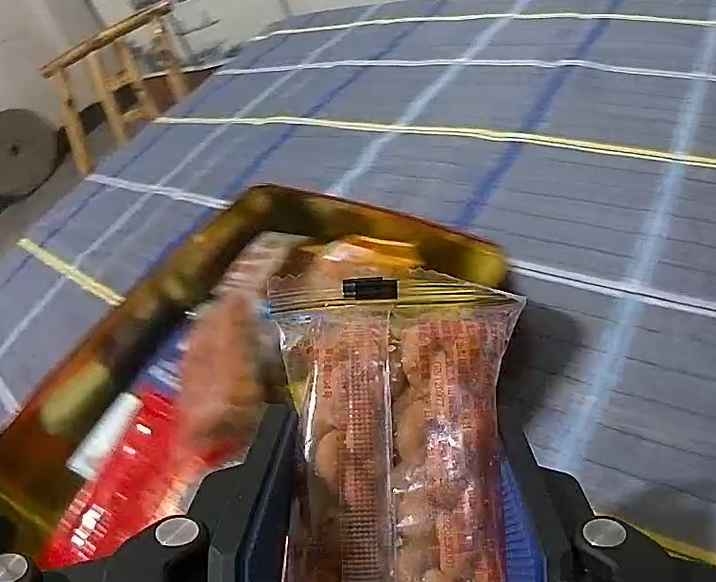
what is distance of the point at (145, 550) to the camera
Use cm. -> 7.4 centimeters
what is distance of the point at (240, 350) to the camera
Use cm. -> 25.2 centimeters
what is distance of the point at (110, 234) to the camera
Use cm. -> 47.9 centimeters
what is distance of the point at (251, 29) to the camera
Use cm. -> 168.1 centimeters
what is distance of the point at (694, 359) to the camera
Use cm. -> 21.2 centimeters
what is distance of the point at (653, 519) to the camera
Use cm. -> 17.6 centimeters
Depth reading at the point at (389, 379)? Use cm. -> 11.5 centimeters
